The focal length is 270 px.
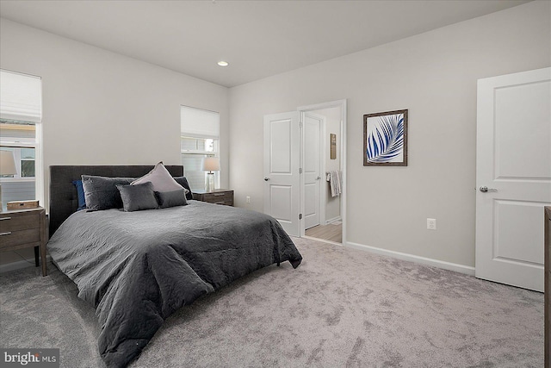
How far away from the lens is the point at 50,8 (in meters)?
2.62

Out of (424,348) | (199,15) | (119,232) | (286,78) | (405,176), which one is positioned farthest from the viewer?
(286,78)

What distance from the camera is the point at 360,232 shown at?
3.69 meters

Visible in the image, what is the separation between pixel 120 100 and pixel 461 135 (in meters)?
4.22

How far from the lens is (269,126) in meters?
4.61

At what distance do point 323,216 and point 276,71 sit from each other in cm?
279

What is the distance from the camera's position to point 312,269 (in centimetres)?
298

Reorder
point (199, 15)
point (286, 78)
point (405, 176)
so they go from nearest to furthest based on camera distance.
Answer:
point (199, 15) < point (405, 176) < point (286, 78)

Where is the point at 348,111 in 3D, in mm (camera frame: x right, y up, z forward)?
(999, 993, 3732)

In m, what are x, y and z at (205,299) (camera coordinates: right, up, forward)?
(-0.59, -0.97, 2.29)

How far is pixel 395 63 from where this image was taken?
3311mm

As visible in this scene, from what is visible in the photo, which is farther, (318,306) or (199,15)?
(199,15)

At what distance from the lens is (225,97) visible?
17.0ft

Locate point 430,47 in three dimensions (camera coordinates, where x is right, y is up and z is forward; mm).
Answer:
(1747, 1529, 3055)

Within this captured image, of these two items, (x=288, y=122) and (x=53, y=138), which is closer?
(x=53, y=138)

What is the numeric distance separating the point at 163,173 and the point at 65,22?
6.14 feet

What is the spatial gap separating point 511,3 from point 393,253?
2.79m

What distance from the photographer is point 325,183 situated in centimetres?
537

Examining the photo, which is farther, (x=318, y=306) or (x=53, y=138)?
(x=53, y=138)

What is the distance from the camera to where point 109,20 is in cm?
283

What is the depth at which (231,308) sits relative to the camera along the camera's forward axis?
216 cm

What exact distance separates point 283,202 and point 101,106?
115 inches

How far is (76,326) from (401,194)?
3.37 meters
